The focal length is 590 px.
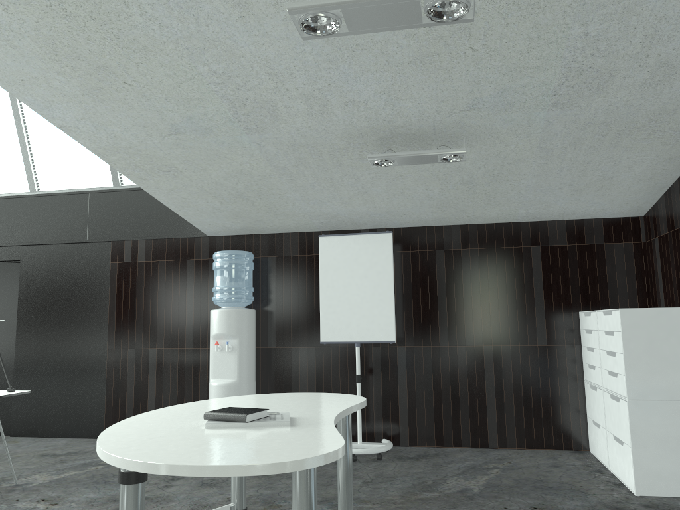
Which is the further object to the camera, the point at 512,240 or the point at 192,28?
the point at 512,240

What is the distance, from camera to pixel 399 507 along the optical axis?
3.59 meters

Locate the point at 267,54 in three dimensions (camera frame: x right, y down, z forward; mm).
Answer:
(-360, -999, 2939)

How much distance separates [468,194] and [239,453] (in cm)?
344

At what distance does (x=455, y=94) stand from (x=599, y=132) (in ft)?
3.45

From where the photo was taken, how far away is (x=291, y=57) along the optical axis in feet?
9.70

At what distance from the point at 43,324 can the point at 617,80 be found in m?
5.70

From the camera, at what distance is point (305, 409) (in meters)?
2.51

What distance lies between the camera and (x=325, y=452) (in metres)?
1.67

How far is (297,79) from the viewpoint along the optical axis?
3.14m

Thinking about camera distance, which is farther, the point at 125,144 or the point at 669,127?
the point at 125,144

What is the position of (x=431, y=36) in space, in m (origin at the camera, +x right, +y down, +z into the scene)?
(0.44, -1.03, 2.79)

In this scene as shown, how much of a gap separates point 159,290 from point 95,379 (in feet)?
3.66

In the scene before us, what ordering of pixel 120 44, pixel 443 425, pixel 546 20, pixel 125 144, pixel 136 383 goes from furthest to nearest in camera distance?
pixel 136 383
pixel 443 425
pixel 125 144
pixel 120 44
pixel 546 20

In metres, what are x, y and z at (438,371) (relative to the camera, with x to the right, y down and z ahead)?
(0.89, 1.05, 5.30)

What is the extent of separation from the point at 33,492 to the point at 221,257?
7.58ft

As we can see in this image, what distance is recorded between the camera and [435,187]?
4.56m

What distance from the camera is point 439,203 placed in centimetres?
489

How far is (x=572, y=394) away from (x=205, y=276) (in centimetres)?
355

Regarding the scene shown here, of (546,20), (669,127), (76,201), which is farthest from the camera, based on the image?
(76,201)

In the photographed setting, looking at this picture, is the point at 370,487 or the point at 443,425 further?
the point at 443,425

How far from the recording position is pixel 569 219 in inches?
206

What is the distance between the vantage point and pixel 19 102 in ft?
20.3
